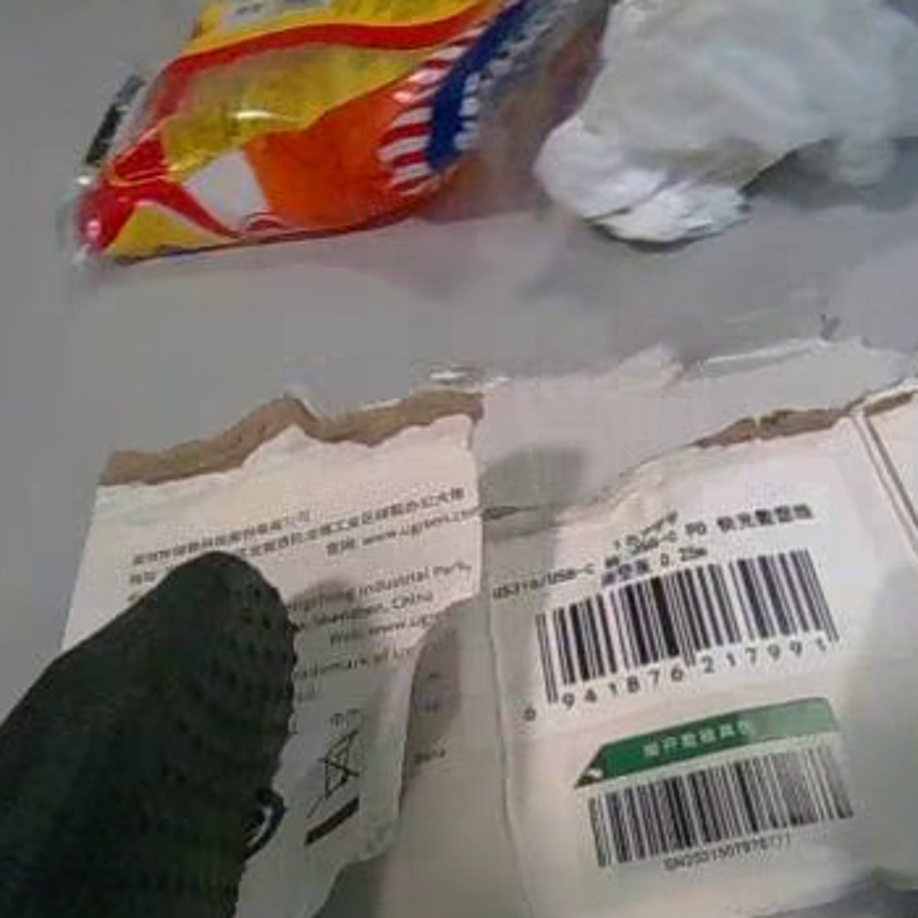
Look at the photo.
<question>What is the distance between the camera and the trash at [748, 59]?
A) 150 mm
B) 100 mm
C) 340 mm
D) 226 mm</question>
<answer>A) 150 mm</answer>
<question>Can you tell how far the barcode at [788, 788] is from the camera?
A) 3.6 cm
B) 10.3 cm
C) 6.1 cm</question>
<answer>B) 10.3 cm</answer>
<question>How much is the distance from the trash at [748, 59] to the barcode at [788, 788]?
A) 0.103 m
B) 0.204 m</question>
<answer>A) 0.103 m</answer>
